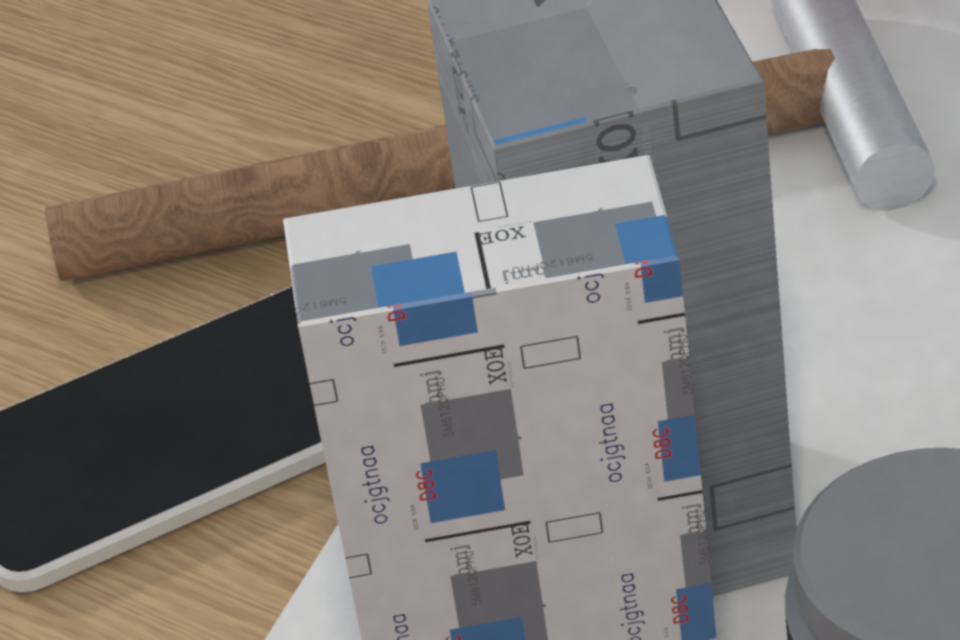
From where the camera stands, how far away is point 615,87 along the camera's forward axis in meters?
0.827

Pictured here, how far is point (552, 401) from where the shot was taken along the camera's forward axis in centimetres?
77.7

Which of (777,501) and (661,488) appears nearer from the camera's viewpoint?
(661,488)

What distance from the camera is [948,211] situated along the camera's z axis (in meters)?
1.053

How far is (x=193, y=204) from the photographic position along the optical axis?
1.064 metres

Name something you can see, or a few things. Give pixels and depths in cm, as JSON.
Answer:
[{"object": "hammer", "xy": [263, 194], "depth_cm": 106.5}]

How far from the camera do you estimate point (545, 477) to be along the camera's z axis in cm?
79.2

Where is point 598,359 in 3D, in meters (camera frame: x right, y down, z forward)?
(0.028, 0.009, 0.770)

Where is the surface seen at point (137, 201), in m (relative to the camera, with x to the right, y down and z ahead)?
(-0.112, -0.039, 1.065)

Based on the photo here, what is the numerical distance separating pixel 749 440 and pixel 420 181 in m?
0.209

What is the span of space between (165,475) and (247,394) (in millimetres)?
41

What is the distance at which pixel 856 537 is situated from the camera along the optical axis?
0.806 metres

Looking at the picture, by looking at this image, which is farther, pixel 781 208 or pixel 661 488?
pixel 781 208

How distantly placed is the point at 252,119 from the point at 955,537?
40.7 centimetres

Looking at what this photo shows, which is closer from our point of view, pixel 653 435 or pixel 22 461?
pixel 653 435

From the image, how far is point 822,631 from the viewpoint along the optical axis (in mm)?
796

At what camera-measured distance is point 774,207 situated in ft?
3.495

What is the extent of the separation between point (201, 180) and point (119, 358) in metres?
0.067
